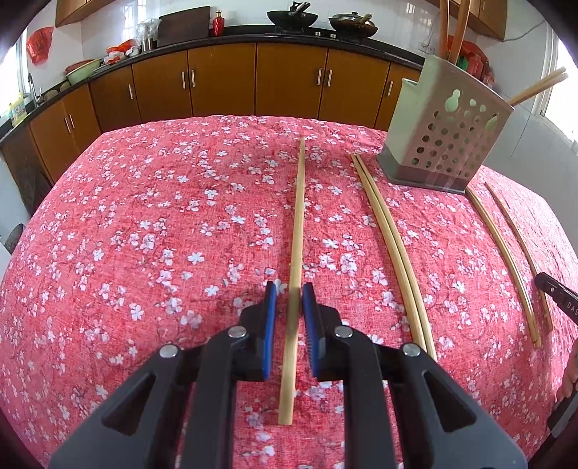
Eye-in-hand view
true distance the spot at pixel [333, 94] to the spot at pixel [325, 113]: 134 millimetres
true distance the spot at pixel [391, 88] to the spot at pixel [394, 268]: 1390 millimetres
true distance the spot at pixel [221, 137] to the spot at pixel [272, 212]: 145 millimetres
